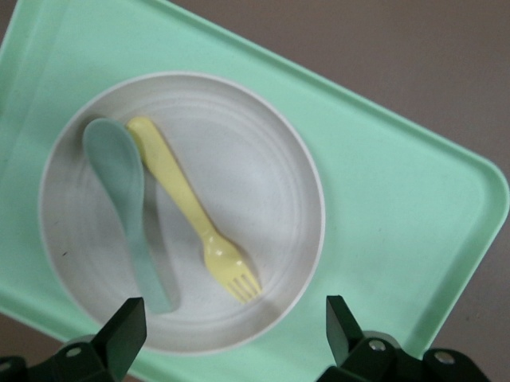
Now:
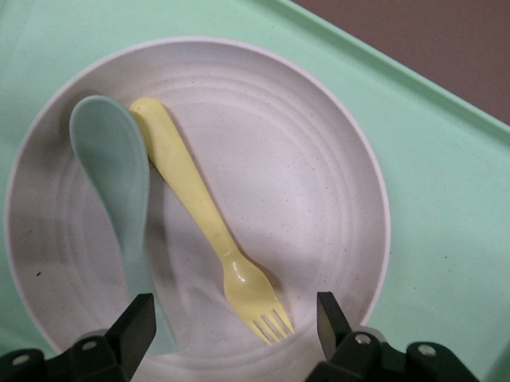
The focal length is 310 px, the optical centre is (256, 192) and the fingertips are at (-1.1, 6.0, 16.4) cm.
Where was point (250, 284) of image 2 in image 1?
[225, 256]
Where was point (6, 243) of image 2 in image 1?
[41, 231]
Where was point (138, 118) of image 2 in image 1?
[133, 134]
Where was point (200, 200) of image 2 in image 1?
[183, 193]
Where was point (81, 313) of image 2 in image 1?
[98, 283]
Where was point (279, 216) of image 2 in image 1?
[245, 202]
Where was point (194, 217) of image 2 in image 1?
[179, 206]
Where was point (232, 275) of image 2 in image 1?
[210, 249]
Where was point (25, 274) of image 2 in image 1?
[55, 254]
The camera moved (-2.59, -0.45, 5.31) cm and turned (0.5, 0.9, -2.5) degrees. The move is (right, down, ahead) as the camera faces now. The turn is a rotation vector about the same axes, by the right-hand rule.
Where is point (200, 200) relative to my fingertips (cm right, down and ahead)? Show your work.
Match in image 1: (183, 193)
Lens distortion: small
Without the rotation = (183, 193) rotated by (-0.5, -0.9, 2.5) degrees = (178, 192)
Parallax in x = 178 - 200 = -22 px
Pixels from centre = 178 - 256 = -78 px
Depth = (focal length · move right - pixels from centre · move ahead) / parallax = (310 · (-2.59) - (-78) · 5.31) / (-22) = (-802.9 - (-414.18)) / (-22) = -388.72 / (-22) = 17.7 cm
Right of the camera = (x - centre x) · depth / focal length = (200 - 256) · 17.7 / 310 = -3.2 cm
Down from the camera = (y - centre y) · depth / focal length = (200 - 192) · 17.7 / 310 = 0.5 cm
From the fingertips = (right, down, depth) - fingertips = (-3.2, 0.5, 17.7) - (-1.1, 6.0, 16.4) = (-2.1, -5.5, 1.3) cm
Would closing now pinch that exact spot? no
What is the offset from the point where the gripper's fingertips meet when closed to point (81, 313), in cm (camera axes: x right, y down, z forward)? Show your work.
Match in image 1: (98, 283)
Lens distortion: small
Without the rotation = (98, 283) rotated by (-0.5, -0.9, 2.5) degrees = (87, 280)
Parallax in y = 280 - 313 = -33 px
Pixels from centre = 280 - 192 = 88 px
Depth = (focal length · move down - pixels from centre · move ahead) / parallax = (310 · (-0.45) - 88 · 5.31) / (-33) = (-139.5 - 467.28) / (-33) = -606.78 / (-33) = 18.4 cm
Right of the camera ≈ -10.6 cm
Down from the camera ≈ 7.3 cm
From the fingertips = (right, down, depth) - fingertips = (-10.6, 7.3, 18.4) - (-1.1, 6.0, 16.4) = (-9.5, 1.3, 2.0) cm
Would closing now pinch that exact spot? no
